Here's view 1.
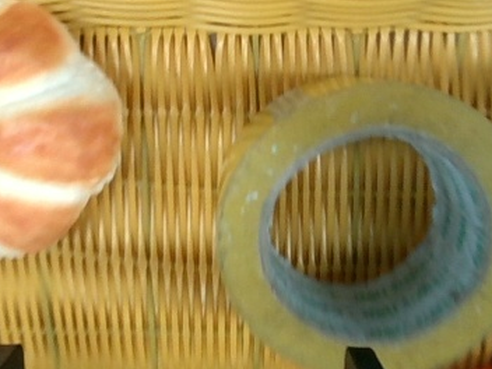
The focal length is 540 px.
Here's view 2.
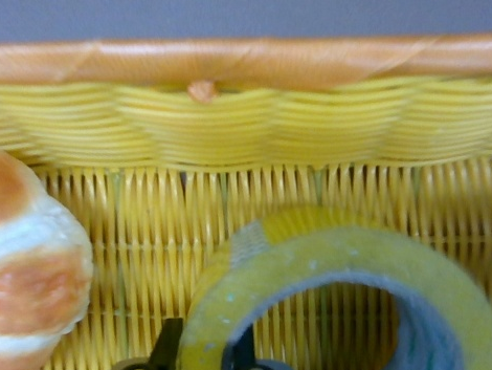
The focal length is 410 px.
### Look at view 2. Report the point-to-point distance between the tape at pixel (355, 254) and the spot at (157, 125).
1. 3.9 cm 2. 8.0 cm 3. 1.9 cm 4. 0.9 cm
2

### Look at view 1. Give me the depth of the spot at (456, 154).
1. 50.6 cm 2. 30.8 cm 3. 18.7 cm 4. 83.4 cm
3

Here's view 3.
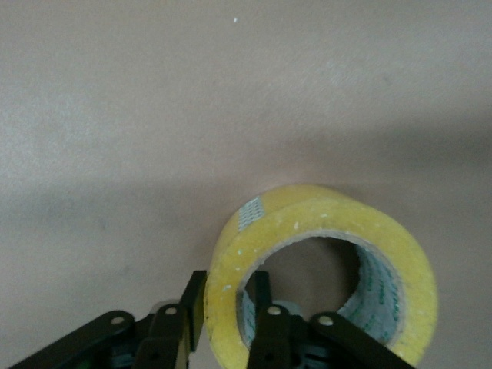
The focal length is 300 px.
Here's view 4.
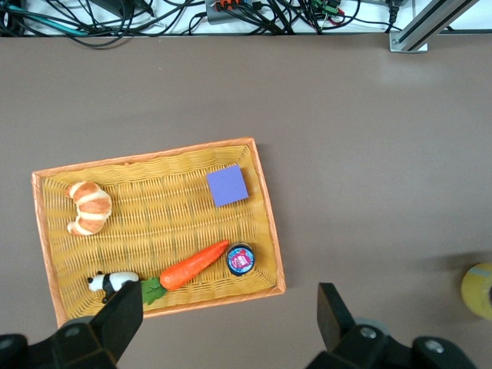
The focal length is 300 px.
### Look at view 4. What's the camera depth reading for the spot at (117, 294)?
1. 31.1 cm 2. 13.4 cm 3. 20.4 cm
2

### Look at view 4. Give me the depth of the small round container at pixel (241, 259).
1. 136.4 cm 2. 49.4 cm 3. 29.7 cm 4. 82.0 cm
2

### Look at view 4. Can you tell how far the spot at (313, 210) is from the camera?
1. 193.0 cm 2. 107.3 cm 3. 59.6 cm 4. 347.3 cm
3

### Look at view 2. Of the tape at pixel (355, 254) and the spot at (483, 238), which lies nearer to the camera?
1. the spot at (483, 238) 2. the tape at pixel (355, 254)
2

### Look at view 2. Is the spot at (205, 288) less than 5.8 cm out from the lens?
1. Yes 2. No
2

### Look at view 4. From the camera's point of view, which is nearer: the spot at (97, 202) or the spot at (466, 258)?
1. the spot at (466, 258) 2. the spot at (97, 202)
2

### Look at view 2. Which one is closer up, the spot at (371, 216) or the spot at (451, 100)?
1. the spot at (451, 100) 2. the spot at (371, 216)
1

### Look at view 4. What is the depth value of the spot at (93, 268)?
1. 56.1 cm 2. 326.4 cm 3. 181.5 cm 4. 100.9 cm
1

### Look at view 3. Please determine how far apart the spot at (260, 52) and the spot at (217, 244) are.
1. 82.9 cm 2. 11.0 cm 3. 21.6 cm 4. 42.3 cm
2

